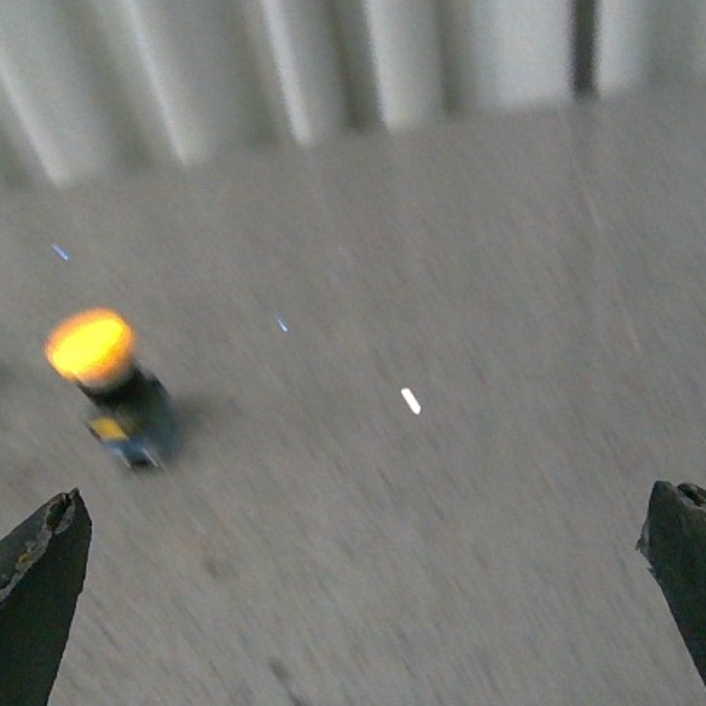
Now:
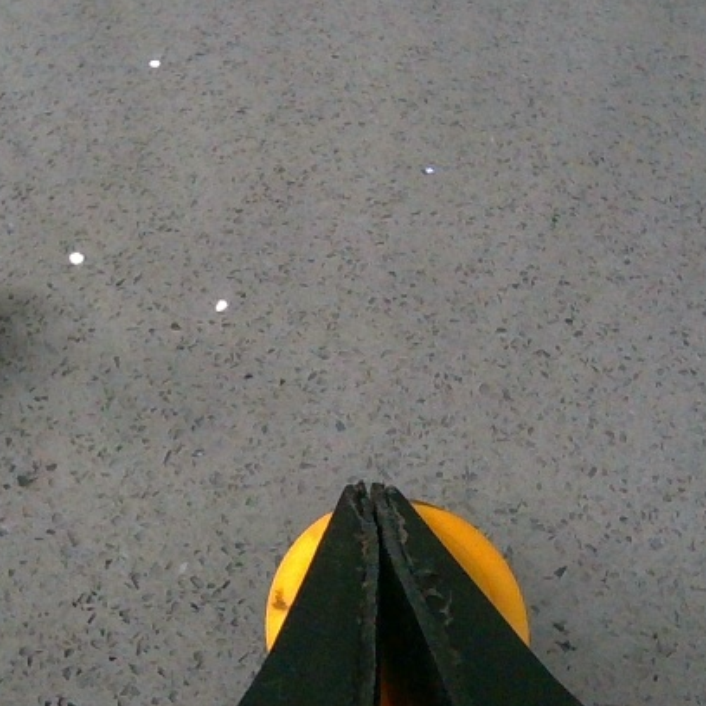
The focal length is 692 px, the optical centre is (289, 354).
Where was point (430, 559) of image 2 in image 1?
on the gripper
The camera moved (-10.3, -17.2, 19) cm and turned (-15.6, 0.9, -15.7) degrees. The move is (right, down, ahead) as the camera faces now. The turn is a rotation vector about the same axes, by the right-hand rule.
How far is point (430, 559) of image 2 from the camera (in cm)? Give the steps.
Same point in image 1: it moves with the camera, so can't triangulate
Depth by eye ≈ 8.0 cm
